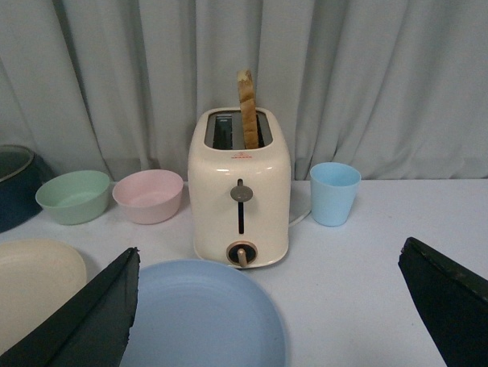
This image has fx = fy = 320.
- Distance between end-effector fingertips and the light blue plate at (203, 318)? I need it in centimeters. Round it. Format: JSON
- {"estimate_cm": 31}
